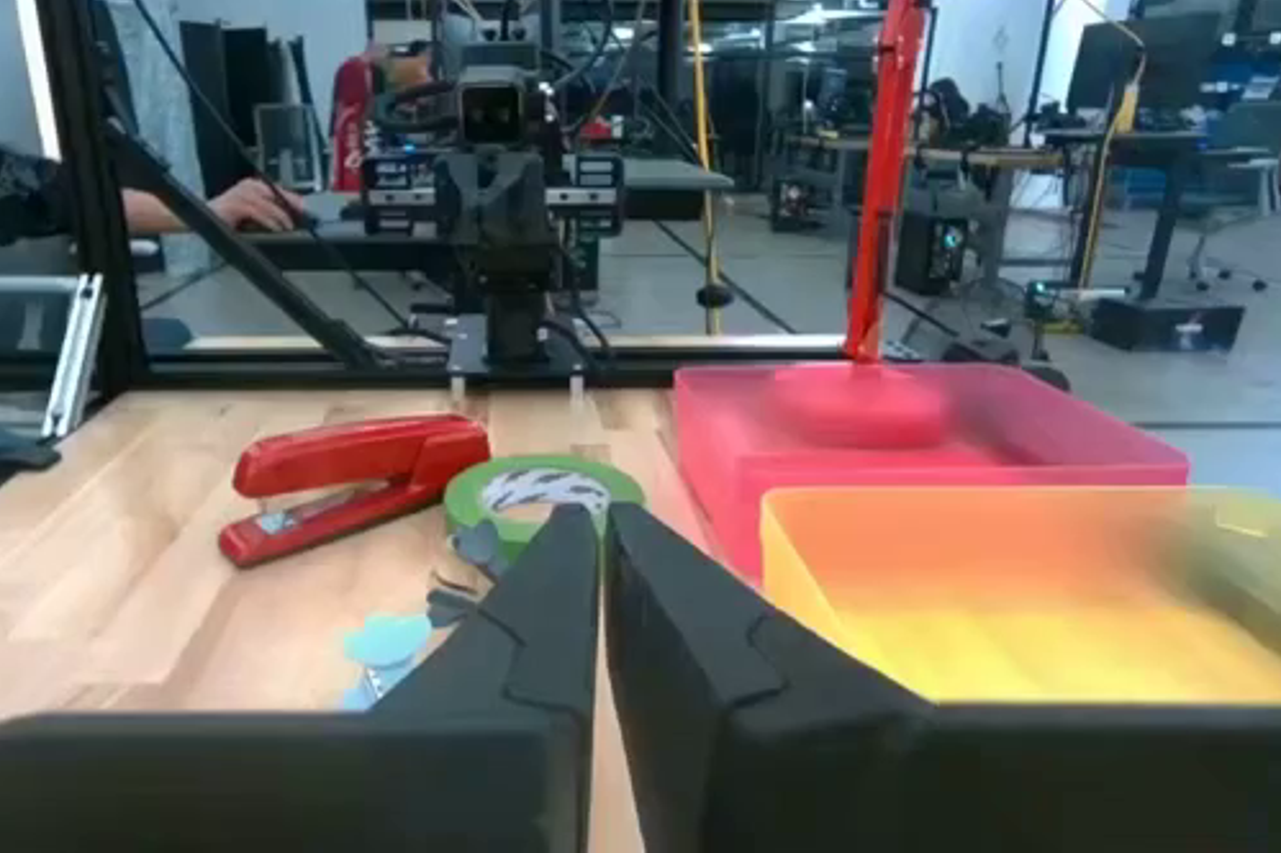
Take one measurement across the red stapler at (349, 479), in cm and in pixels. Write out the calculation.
Physical span ≈ 6.4 cm
Edge pixels: (334, 426), (364, 527)
Span in pixels = √((364 - 334)² + (527 - 426)²) = 105 px
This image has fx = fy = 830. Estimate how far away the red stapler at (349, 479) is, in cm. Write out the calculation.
Depth = focal length × physical span / span in pixels = 830 × 6.4 / 105 = 50.6 cm
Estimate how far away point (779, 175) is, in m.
6.03
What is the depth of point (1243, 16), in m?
4.68
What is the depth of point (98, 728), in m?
0.03
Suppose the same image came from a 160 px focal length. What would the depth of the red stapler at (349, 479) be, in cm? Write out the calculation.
Depth = focal length × physical span / span in pixels = 160 × 6.4 / 105 = 9.8 cm
